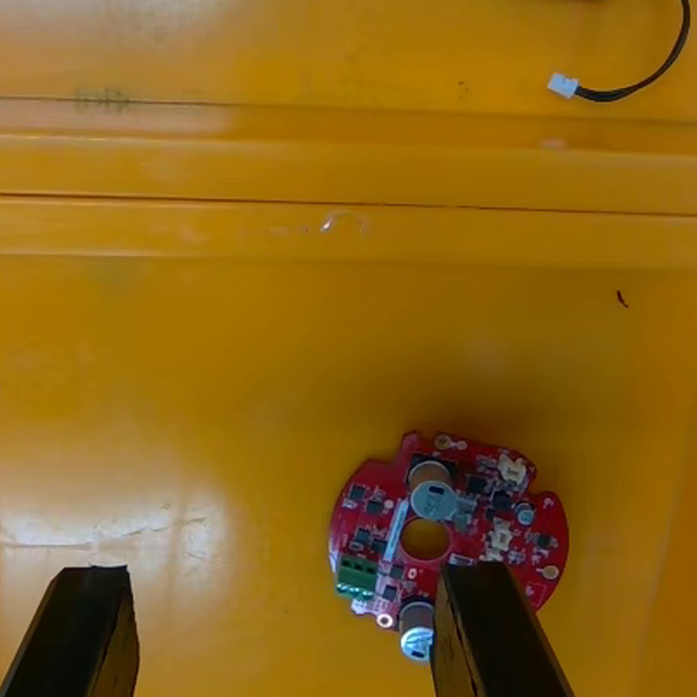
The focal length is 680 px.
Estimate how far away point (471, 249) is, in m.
0.175
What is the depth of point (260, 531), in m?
0.273
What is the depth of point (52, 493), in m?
0.265
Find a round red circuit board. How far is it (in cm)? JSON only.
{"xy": [479, 502], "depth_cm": 25.8}
